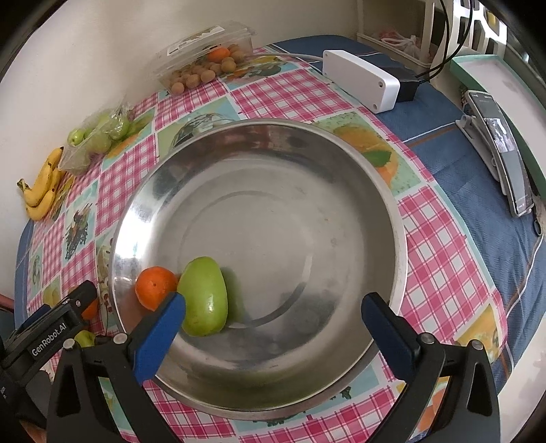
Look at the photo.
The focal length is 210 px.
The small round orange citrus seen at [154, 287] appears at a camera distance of 0.135 m.
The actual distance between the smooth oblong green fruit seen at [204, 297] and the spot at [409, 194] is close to 0.183 m.
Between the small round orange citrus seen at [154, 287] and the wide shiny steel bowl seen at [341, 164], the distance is 0.170 m.
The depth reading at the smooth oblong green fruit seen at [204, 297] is 0.121 m.
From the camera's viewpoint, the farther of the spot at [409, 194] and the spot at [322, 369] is the spot at [409, 194].
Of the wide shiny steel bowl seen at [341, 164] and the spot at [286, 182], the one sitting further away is the spot at [286, 182].
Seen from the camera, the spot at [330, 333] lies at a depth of 0.127 m.
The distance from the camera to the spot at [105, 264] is 0.188 m.
